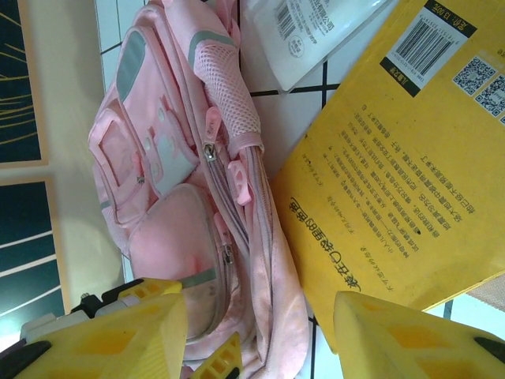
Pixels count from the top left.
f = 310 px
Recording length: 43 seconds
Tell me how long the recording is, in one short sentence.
The recording is 43 seconds long.
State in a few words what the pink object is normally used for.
Carrying belongings on the back
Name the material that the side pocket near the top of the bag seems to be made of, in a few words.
Stretchy mesh fabric
Is the yellow softcover book at (394, 181) further left than the gripper is?
No.
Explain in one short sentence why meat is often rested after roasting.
Resting lets the juices settle back into the meat so that fewer run out when it is carved.
Tool tip moves 22 centimeters along its heading. Still short of the yellow softcover book at (394, 181) afterwards?
No.
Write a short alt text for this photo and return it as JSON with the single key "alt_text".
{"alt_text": "A pink backpack lying on a white tiled floor beside a yellow printed item with barcodes, with yellow gripper fingers in the foreground."}
